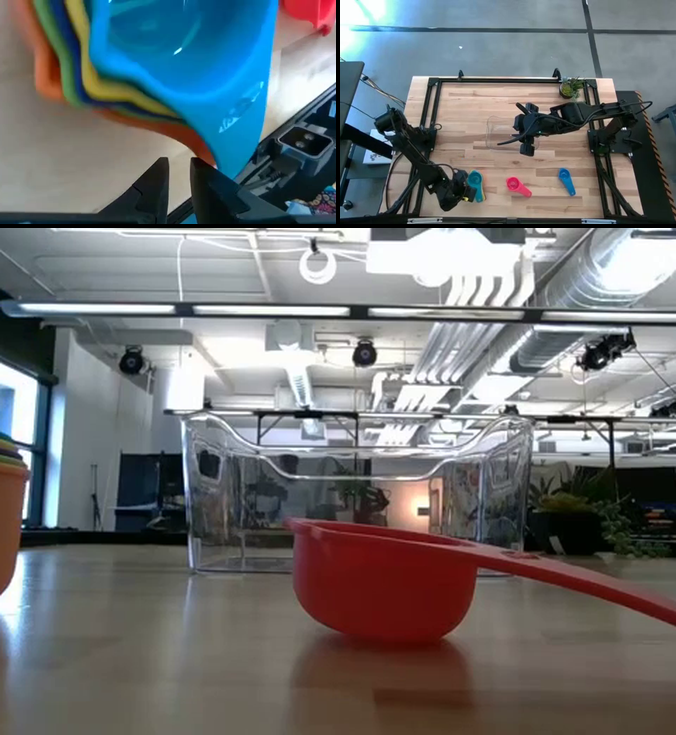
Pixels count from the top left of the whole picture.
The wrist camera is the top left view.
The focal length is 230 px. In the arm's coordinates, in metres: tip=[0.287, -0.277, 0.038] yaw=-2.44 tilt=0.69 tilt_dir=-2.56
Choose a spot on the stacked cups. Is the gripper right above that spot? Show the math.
Stacked cups: at (167, 70)
Where the gripper would land: (131, 136)
Gap right in the image ≈ -0.013 m (as if seen from straight overhead; perspective puts the point's pixel right of the landing spot)
Gap up in the image ≈ 0.048 m
Image right, in the arm's axes = (cos(yaw), sin(yaw)) = (cos(-2.44), sin(-2.44)) = (-0.764, -0.645)
Image up, in the arm's axes = (-sin(yaw), cos(yaw)) = (0.645, -0.764)
Move = gap right × image right + gap up × image up = -0.013 × (-0.764, -0.645) + 0.048 × (0.645, -0.764) = (0.041, -0.028) m
New position = tip + move = (0.287, -0.277) + (0.041, -0.028) = (0.328, -0.305) m
Length of the move = √(0.041² + (-0.028)²) = 0.050 m
Lined up (within 0.02 m)? 0.050 ≥ 0.02, so no
